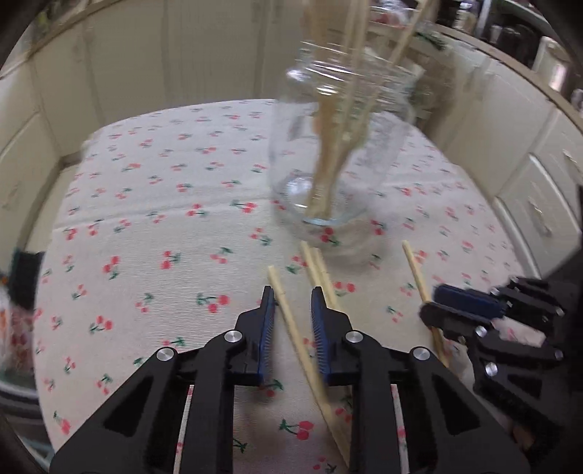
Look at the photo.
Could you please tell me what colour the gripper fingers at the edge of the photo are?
Black
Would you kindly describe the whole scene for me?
A table is covered with a pale cloth that has a small red and green print. A clear container holding several long, thin sticks stands towards the back, and a few more sticks are near the front. Dark gripper parts reach in from the bottom and right, with pale cabinets blurred in the background.
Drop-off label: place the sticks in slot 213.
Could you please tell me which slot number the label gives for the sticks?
The label gives slot 213.
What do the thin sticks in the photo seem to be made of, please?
The thin sticks seem to be made of wood.
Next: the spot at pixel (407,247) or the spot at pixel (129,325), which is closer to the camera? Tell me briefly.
The spot at pixel (129,325) is nearer.
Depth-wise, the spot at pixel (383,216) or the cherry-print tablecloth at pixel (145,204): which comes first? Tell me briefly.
That would be the cherry-print tablecloth at pixel (145,204).
